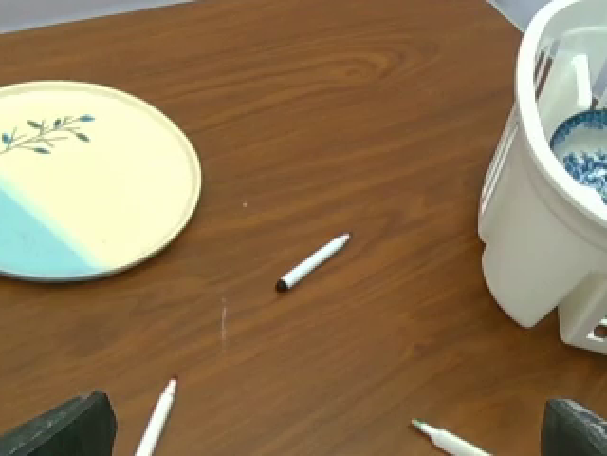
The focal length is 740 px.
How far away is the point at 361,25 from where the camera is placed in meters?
0.83

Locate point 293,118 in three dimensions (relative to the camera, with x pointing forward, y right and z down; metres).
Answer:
(0.701, -0.008, -0.100)

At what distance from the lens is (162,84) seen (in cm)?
69.9

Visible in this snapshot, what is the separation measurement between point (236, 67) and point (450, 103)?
0.22 meters

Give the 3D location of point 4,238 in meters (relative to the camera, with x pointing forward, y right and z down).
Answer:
(0.540, -0.210, 0.009)

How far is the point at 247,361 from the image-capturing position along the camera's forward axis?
0.52 metres

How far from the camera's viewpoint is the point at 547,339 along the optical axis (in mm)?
579

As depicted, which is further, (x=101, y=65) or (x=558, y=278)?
(x=101, y=65)

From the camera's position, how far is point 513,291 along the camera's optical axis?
0.56 m

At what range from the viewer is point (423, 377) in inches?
20.98

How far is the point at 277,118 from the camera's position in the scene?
698 mm

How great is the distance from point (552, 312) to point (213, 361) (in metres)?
0.28

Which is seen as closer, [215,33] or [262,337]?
[262,337]

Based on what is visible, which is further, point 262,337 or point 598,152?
point 598,152

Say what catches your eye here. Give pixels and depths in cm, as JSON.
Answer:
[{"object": "round blue-and-cream plate", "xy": [54, 179], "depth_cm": 58.6}]

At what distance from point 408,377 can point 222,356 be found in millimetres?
135

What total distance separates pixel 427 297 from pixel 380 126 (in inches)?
8.10

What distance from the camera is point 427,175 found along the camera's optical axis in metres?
0.69
